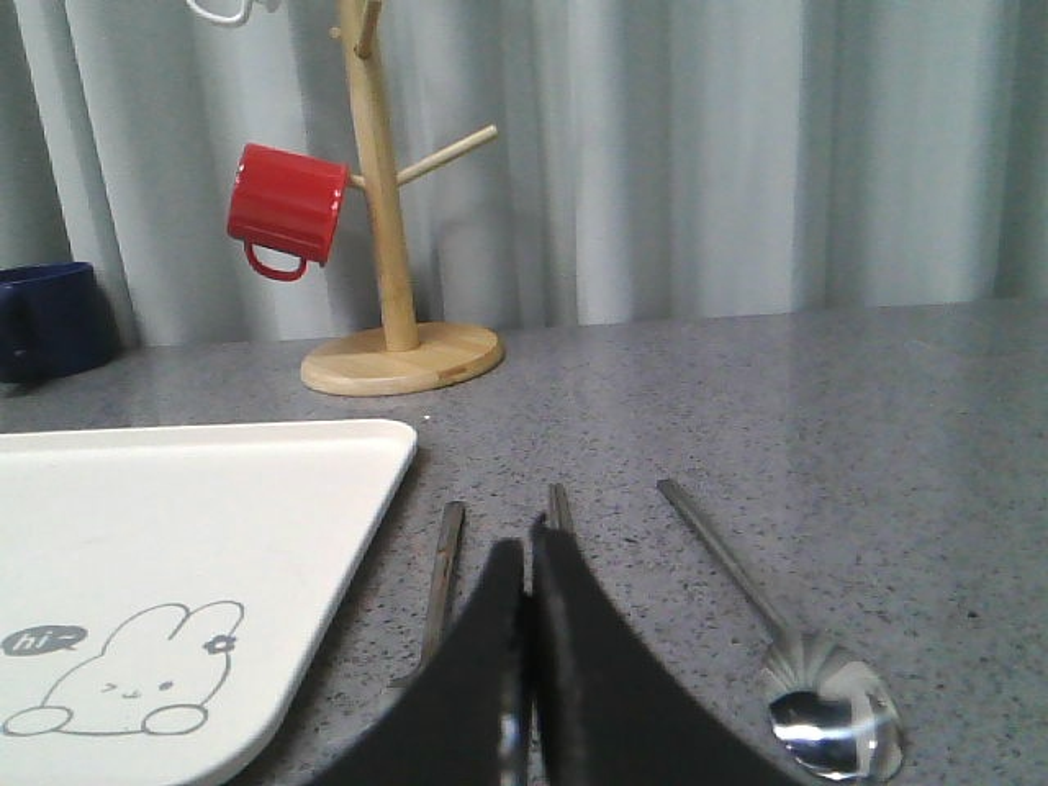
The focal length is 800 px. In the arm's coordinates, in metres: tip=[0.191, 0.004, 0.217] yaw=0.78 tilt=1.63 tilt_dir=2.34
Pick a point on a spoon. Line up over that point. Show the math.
Spoon: at (819, 711)
Spot straight below the gripper: below the image
Error right in the image ≈ 0.074 m
Error up in the image ≈ 0.095 m
Image right, in the arm's axes = (cos(yaw), sin(yaw)) = (cos(0.78), sin(0.78)) = (0.711, 0.703)
Image up, in the arm's axes = (-sin(yaw), cos(yaw)) = (-0.703, 0.711)
Move = error right · image right + error up · image up = 0.074 · (0.711, 0.703) + 0.095 · (-0.703, 0.711) = (-0.014, 0.120) m
New position = tip + move = (0.191, 0.004) + (-0.014, 0.120) = (0.177, 0.124) m
Length of the move = √((-0.014)² + 0.120²) = 0.121 m
Lined up before moving (within 0.02 m)? 0.121 ≥ 0.02, so no
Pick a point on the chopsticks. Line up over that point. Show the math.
Chopsticks: at (444, 557)
Spot straight below the gripper: below the image
Error right in the image ≈ -0.046 m
Error up in the image ≈ 0.200 m
Image right, in the arm's axes = (cos(yaw), sin(yaw)) = (cos(0.78), sin(0.78)) = (0.711, 0.703)
Image up, in the arm's axes = (-sin(yaw), cos(yaw)) = (-0.703, 0.711)
Move = error right · image right + error up · image up = -0.046 · (0.711, 0.703) + 0.200 · (-0.703, 0.711) = (-0.173, 0.110) m
New position = tip + move = (0.191, 0.004) + (-0.173, 0.110) = (0.018, 0.114) m
Length of the move = √((-0.173)² + 0.110²) = 0.205 m
Lined up before moving (within 0.02 m)? 0.205 ≥ 0.02, so no
